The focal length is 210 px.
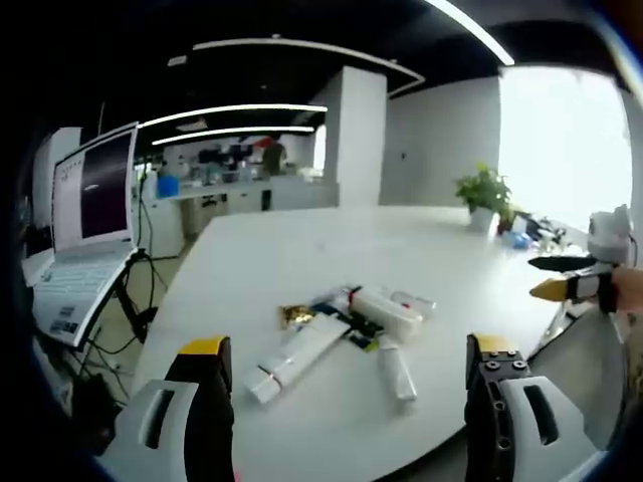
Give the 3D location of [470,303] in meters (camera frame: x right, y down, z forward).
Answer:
(0.283, 0.124, 0.396)

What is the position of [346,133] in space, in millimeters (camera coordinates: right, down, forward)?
(54, -1519, 2544)

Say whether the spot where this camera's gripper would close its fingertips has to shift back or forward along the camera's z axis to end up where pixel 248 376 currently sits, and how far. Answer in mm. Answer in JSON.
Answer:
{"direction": "forward", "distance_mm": 80}

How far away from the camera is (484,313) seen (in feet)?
1.176

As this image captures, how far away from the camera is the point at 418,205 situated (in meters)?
3.108

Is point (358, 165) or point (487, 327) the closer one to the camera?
point (487, 327)

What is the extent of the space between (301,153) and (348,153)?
300.5 centimetres

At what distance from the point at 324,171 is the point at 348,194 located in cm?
56.2

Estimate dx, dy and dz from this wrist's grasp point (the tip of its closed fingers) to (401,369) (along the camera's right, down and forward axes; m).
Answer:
(0.077, 0.103, 0.106)

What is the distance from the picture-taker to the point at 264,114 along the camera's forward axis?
4.310 metres

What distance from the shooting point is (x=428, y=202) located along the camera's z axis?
2939 mm

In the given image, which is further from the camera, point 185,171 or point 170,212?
point 185,171

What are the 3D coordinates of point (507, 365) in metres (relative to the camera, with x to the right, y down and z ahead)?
(0.074, 0.053, 0.062)

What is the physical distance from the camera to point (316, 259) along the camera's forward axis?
0.579m

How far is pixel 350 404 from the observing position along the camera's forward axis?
20.4 centimetres

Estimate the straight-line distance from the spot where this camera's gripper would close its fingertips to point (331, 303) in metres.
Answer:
0.274

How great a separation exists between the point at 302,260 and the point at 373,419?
44.1 centimetres

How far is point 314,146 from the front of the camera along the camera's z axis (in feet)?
16.269

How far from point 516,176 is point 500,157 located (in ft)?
1.001

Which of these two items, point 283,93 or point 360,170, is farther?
point 283,93

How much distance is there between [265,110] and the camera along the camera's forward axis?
4.095m

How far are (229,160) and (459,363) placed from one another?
529.8 centimetres

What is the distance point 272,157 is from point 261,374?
408.5cm

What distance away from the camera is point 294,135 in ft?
16.354

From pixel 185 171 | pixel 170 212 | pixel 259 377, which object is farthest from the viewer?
pixel 185 171

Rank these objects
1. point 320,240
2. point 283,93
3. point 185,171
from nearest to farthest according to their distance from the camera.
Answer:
point 320,240 → point 283,93 → point 185,171

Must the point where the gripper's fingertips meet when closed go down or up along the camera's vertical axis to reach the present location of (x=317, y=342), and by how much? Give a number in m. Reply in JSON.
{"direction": "down", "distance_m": 0.085}
